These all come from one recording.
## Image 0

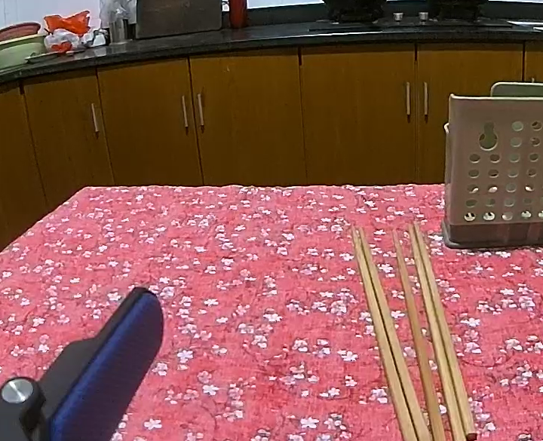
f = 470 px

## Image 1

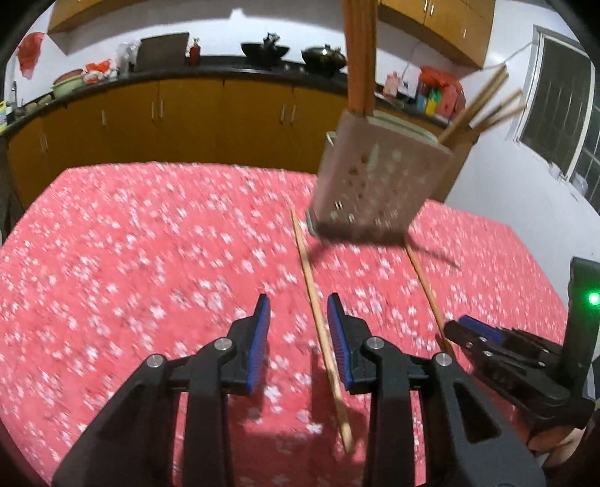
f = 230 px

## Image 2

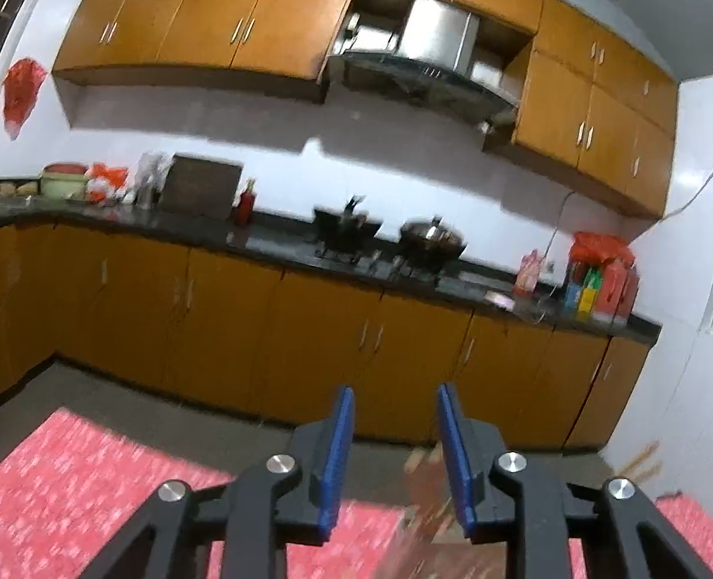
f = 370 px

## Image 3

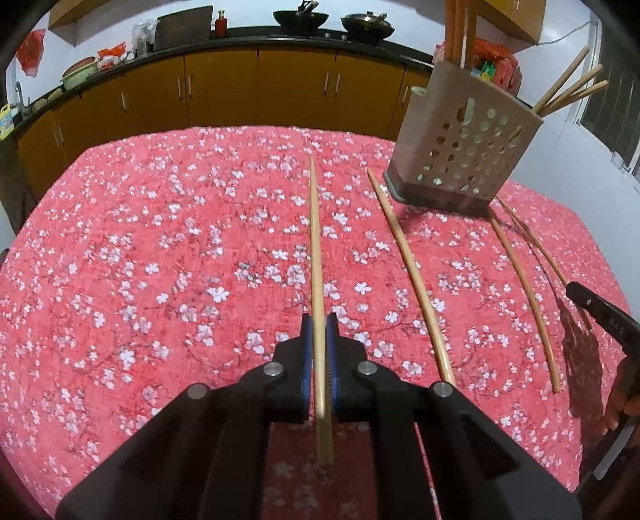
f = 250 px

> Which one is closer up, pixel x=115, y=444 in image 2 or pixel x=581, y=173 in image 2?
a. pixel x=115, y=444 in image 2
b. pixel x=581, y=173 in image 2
a.
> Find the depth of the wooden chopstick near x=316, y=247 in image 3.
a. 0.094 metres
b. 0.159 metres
b.
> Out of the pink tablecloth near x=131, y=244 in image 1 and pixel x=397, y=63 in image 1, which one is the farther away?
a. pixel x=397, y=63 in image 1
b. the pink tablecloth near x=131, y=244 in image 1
a.
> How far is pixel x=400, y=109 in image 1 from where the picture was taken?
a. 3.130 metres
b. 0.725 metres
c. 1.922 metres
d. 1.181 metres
d.
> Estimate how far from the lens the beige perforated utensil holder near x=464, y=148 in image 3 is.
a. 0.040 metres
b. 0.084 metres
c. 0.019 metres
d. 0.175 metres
d.
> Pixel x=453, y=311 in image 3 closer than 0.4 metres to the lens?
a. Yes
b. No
a.
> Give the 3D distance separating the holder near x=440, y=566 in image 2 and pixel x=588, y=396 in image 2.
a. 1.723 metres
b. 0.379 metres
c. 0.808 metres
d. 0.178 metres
a.
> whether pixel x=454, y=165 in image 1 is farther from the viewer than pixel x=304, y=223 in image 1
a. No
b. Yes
b.
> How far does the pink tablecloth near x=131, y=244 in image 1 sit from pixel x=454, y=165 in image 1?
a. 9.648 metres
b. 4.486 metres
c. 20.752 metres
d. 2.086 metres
d.
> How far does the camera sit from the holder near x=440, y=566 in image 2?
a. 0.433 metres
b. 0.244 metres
b.
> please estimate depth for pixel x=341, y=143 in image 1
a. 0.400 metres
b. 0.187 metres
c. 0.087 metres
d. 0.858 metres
b.
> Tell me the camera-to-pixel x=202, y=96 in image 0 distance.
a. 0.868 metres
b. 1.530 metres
b.
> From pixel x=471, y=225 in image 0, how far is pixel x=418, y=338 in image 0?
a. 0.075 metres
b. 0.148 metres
b.
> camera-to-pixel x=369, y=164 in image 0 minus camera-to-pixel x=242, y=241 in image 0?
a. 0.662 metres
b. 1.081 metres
b.
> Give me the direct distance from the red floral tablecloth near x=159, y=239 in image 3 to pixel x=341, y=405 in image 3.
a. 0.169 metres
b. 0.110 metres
a.
